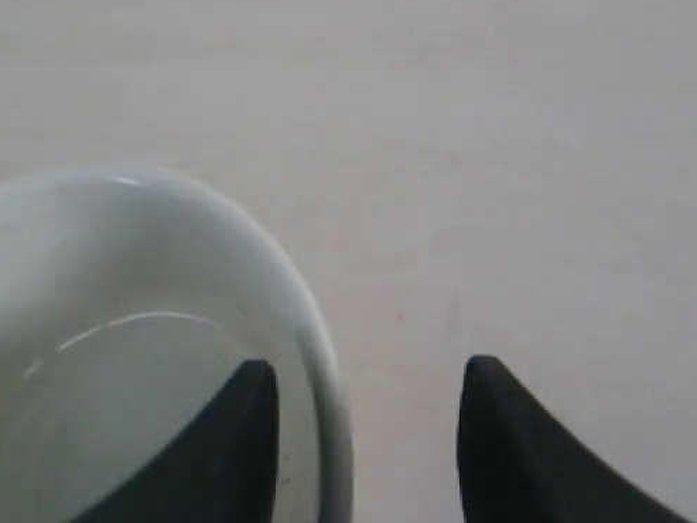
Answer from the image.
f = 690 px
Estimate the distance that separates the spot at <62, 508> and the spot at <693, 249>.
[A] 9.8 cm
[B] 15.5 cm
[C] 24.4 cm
[B] 15.5 cm
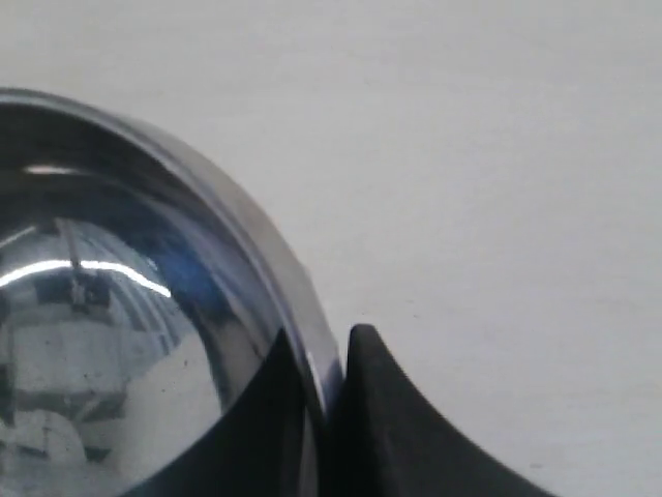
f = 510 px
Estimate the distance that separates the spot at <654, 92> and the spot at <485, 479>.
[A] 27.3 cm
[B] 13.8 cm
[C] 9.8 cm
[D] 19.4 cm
[D] 19.4 cm
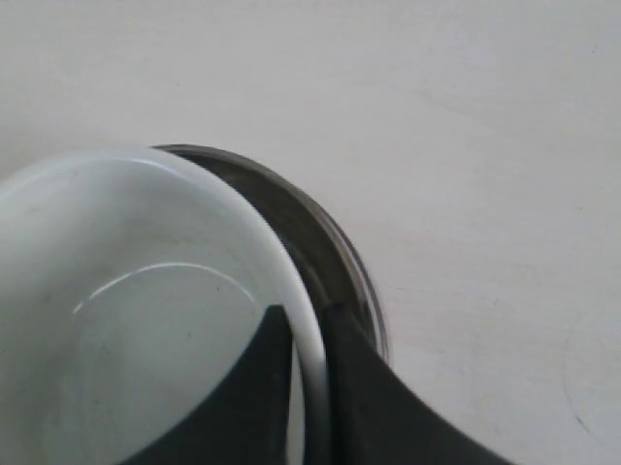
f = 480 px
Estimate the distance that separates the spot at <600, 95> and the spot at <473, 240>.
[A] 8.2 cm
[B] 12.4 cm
[A] 8.2 cm
